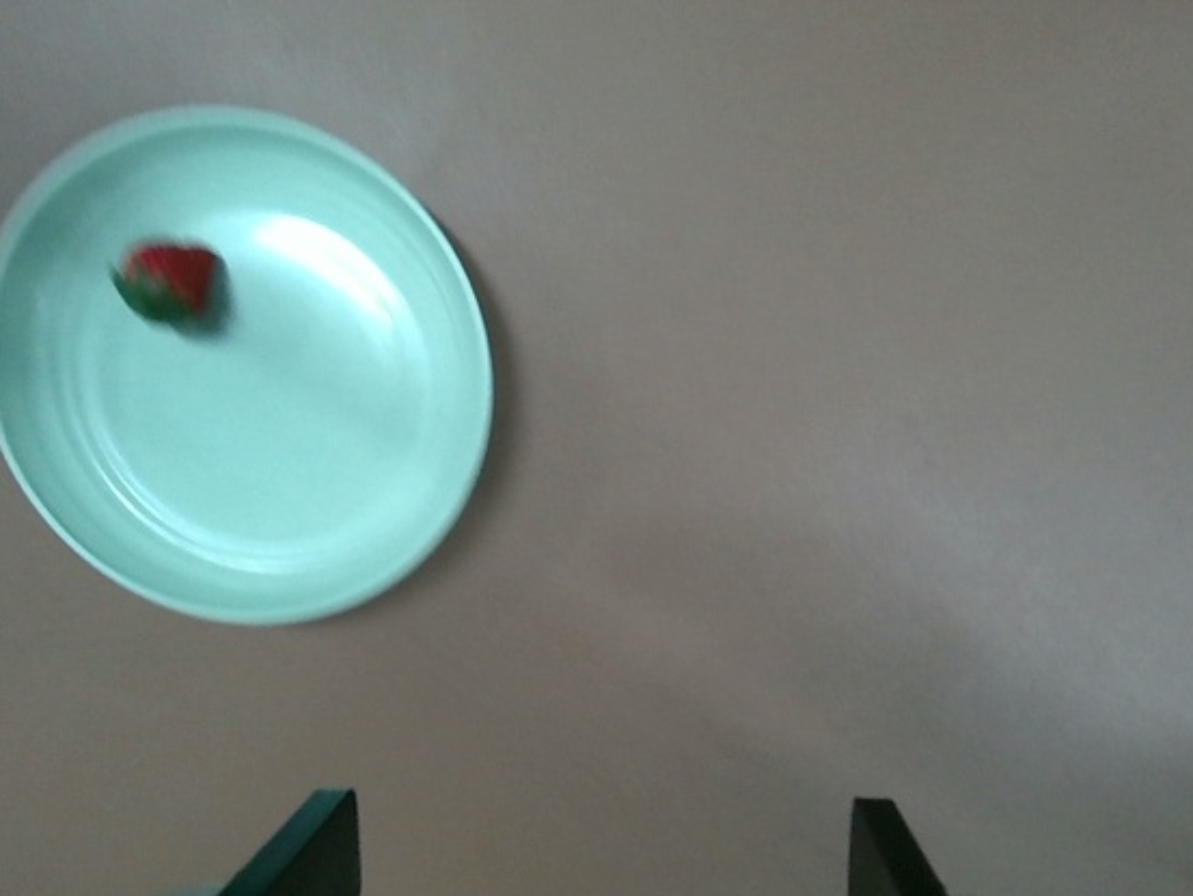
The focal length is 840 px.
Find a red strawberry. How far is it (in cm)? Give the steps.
Pixel: (165, 279)
Endpoints: (160, 319), (169, 242)
Span in pixels = √((169 − 160)² + (319 − 242)²) = 78 px
Actual span ≈ 3.0 cm
Depth = focal length × actual span ÷ span in pixels = 840 × 3.0 ÷ 78 = 32.3 cm
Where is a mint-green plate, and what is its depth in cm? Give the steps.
Pixel: (259, 469)
Endpoints: (235, 109), (235, 620)
Span in pixels = 620 − 109 = 511 px
Actual span ≈ 20.0 cm
Depth = focal length × actual span ÷ span in pixels = 840 × 20.0 ÷ 511 = 32.9 cm
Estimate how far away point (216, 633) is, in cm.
37.2
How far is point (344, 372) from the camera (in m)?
0.349
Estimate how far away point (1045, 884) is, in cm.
41.6
